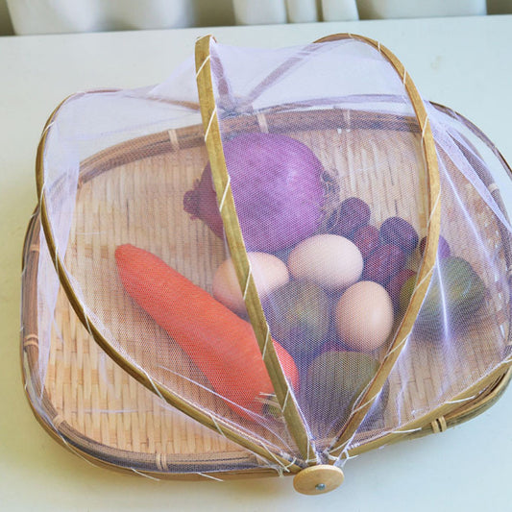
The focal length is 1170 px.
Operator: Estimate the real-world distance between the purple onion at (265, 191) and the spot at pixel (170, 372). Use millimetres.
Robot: 156 millimetres.
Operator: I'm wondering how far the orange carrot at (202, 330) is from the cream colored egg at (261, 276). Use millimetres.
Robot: 77 millimetres.
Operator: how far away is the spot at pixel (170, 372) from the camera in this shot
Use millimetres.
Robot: 887 millimetres.
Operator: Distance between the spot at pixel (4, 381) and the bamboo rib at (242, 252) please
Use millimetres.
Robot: 312 millimetres.
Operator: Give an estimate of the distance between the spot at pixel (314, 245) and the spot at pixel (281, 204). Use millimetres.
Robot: 39 millimetres.
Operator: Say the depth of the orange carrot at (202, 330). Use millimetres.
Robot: 874 millimetres.
